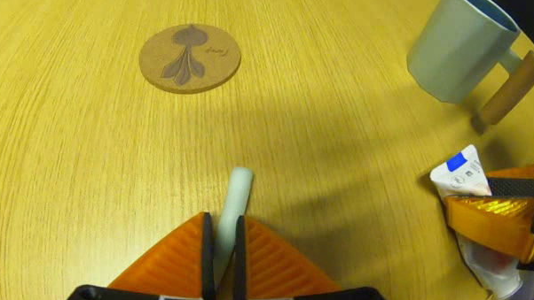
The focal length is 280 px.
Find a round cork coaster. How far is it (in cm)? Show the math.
Location: (190, 56)
Edges: (139, 58), (239, 58)
Span in pixels = 239 - 139 = 100 px
Actual span: about 7.9 cm
Depth = focal length * actual span / span in pixels = 280 * 7.9 / 100 = 22.1 cm
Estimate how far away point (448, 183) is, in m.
0.136
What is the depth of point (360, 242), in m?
0.135
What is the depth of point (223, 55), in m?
0.213
